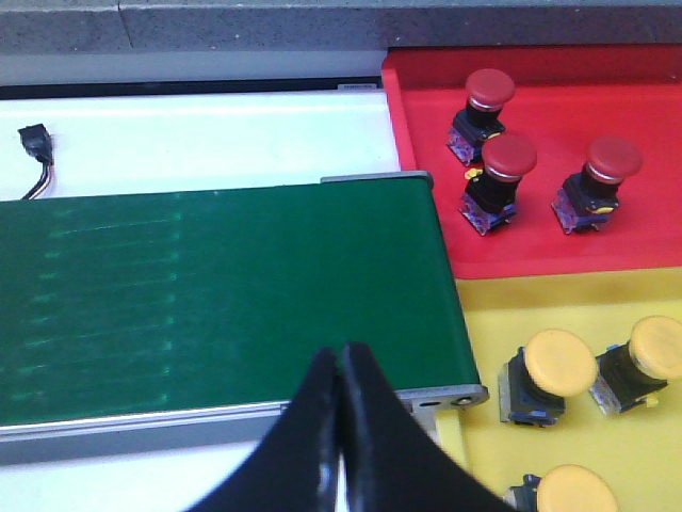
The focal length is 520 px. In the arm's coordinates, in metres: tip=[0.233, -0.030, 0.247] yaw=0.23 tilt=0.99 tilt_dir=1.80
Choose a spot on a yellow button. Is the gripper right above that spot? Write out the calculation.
Yellow button: pixel (559, 362)
Going straight down, the gripper lands: below the picture
Gap right in the picture ≈ 0.114 m
Gap up in the picture ≈ 0.072 m
Picture right, in the arm's axes = (cos(yaw), sin(yaw)) = (cos(0.23), sin(0.23)) = (0.974, 0.228)
Picture up, in the arm's axes = (-sin(yaw), cos(yaw)) = (-0.228, 0.974)
Move = gap right * picture right + gap up * picture up = 0.114 * (0.974, 0.228) + 0.072 * (-0.228, 0.974) = (0.095, 0.096) m
Target = tip + move = (0.233, -0.030) + (0.095, 0.096) = (0.328, 0.066) m
Distance to move = sqrt(0.095^2 + 0.096^2) = 0.135 m
Lined up (within 0.02 m)? 0.135 >= 0.02, so no
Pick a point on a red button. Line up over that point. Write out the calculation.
Red button: pixel (488, 85)
Going straight down, the gripper lands: below the picture
Gap right in the picture ≈ 0.113 m
Gap up in the picture ≈ 0.296 m
Picture right, in the arm's axes = (cos(yaw), sin(yaw)) = (cos(0.23), sin(0.23)) = (0.974, 0.228)
Picture up, in the arm's axes = (-sin(yaw), cos(yaw)) = (-0.228, 0.974)
Move = gap right * picture right + gap up * picture up = 0.113 * (0.974, 0.228) + 0.296 * (-0.228, 0.974) = (0.043, 0.314) m
Target = tip + move = (0.233, -0.030) + (0.043, 0.314) = (0.276, 0.284) m
Distance to move = sqrt(0.043^2 + 0.314^2) = 0.317 m
Already lined up (within 0.02 m)? 0.317 >= 0.02, so no
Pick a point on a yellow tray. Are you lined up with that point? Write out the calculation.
Yellow tray: pixel (633, 448)
Going straight down, the gripper lands: below the picture
Gap right in the picture ≈ 0.179 m
Gap up in the picture ≈ 0.048 m
Picture right, in the arm's axes = (cos(yaw), sin(yaw)) = (cos(0.23), sin(0.23)) = (0.974, 0.228)
Picture up, in the arm's axes = (-sin(yaw), cos(yaw)) = (-0.228, 0.974)
Move = gap right * picture right + gap up * picture up = 0.179 * (0.974, 0.228) + 0.048 * (-0.228, 0.974) = (0.163, 0.088) m
Target = tip + move = (0.233, -0.030) + (0.163, 0.088) = (0.396, 0.058) m
Distance to move = sqrt(0.163^2 + 0.088^2) = 0.185 m
Lined up (within 0.02 m)? 0.185 >= 0.02, so no
